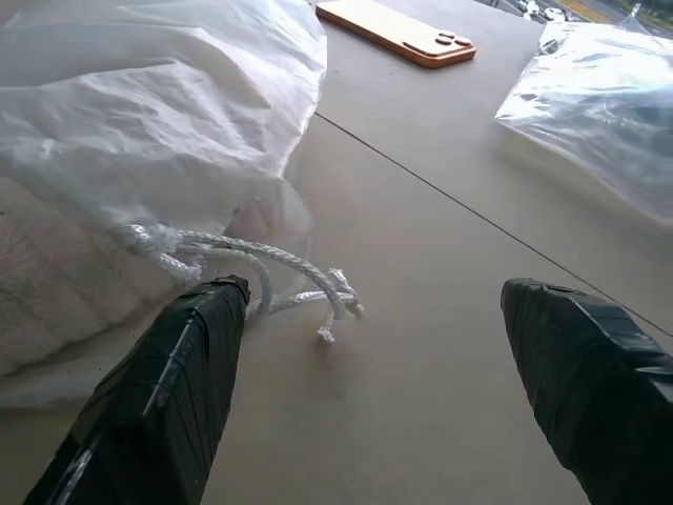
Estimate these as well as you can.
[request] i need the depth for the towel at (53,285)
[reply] Approx. 115 mm.
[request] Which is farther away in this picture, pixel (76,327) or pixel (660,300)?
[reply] Pixel (660,300).
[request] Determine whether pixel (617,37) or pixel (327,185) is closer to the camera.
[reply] Pixel (327,185).
